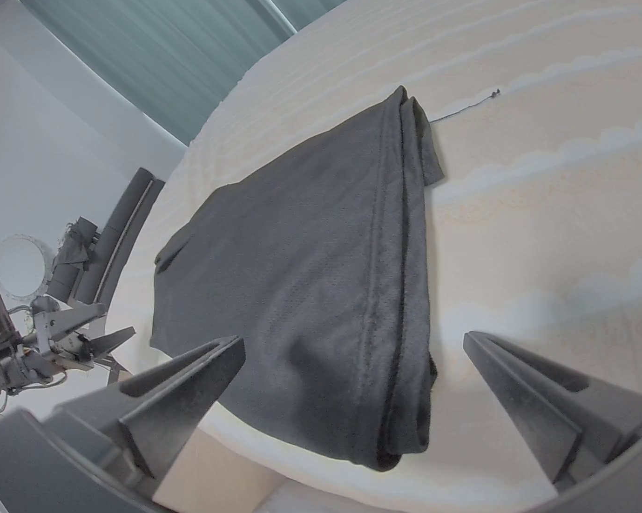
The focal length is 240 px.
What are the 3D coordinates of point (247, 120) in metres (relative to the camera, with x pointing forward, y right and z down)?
(0.463, -0.165, -0.287)

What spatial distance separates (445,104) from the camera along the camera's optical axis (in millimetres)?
148

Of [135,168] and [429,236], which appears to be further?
[135,168]

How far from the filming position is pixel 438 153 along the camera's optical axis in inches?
5.39

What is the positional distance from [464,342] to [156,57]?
2.31 m

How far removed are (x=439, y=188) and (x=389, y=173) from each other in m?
0.03

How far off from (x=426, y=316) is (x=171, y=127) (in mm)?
2594

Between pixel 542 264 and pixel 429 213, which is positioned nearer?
pixel 542 264

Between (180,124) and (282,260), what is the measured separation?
2442 mm

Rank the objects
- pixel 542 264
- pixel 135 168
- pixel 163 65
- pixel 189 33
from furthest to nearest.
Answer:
1. pixel 135 168
2. pixel 163 65
3. pixel 189 33
4. pixel 542 264

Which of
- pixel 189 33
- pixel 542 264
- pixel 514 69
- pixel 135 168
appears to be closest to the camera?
pixel 542 264

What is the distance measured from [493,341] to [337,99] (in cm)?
29.2

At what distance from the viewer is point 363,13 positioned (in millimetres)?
418

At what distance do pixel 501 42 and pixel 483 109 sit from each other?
0.352 ft

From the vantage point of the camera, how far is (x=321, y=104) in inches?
10.85

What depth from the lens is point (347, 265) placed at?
0.376ft

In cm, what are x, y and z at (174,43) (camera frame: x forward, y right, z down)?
(117.1, -110.6, -144.2)

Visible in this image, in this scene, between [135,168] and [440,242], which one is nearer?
[440,242]

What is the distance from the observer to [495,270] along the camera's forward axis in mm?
92

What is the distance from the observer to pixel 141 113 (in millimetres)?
1701

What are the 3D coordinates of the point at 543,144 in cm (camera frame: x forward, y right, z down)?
(9.2, 12.4, -5.9)

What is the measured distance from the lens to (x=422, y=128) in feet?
0.43

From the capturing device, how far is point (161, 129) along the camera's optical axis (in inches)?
73.48
